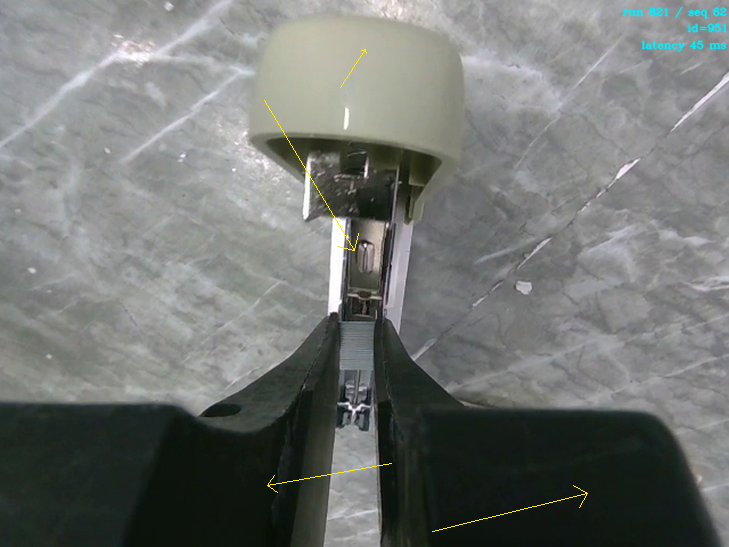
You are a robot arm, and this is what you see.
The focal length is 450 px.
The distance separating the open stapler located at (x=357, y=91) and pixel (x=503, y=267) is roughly fourteen centimetres.
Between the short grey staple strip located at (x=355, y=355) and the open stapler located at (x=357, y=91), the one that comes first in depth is the open stapler.
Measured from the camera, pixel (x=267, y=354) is twenty centimetres away.
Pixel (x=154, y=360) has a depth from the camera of twenty-one centimetres.
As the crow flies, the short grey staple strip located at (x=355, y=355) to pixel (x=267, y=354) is seven centimetres.
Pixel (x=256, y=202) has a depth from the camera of seventeen centimetres.
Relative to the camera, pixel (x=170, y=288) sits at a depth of nineteen centimetres.
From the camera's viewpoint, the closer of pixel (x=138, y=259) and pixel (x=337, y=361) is pixel (x=337, y=361).
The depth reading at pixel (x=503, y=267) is eighteen centimetres.
